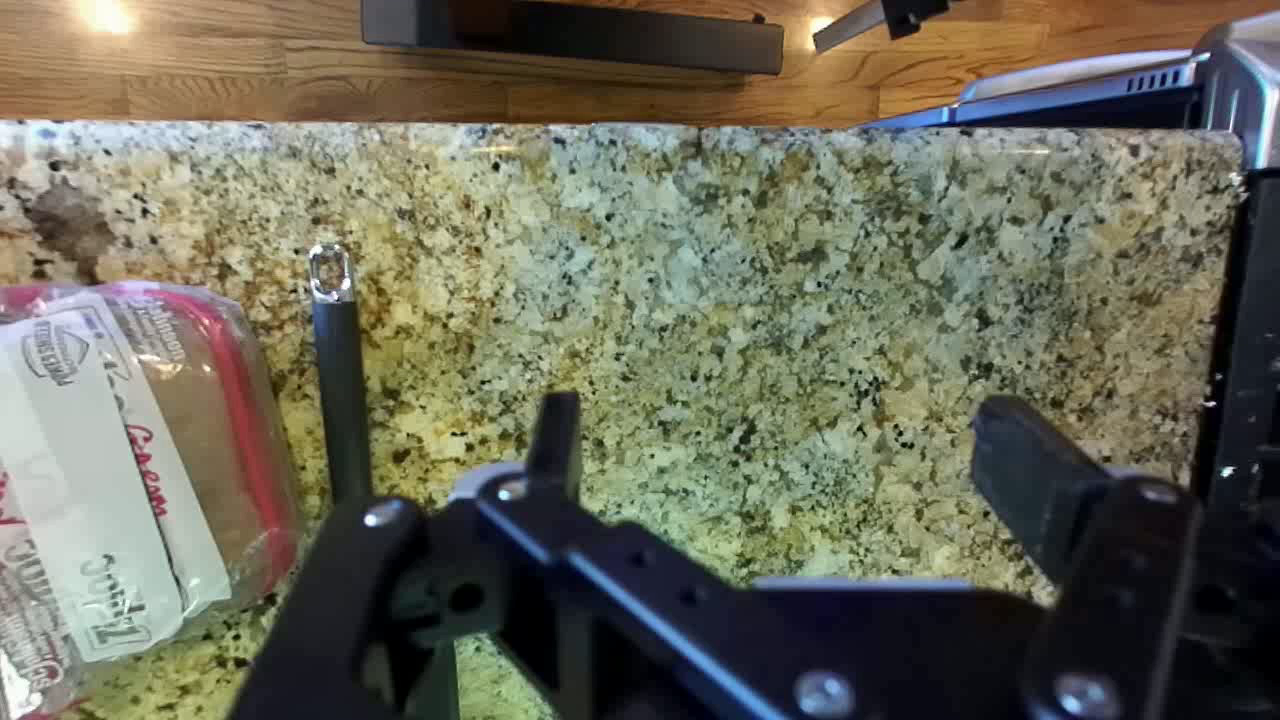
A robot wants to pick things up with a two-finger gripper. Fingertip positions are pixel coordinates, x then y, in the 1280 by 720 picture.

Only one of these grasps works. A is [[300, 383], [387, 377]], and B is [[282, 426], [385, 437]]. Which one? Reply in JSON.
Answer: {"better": "A", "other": "blocked"}

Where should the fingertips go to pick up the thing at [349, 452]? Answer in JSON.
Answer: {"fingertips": [[300, 379], [386, 375]]}

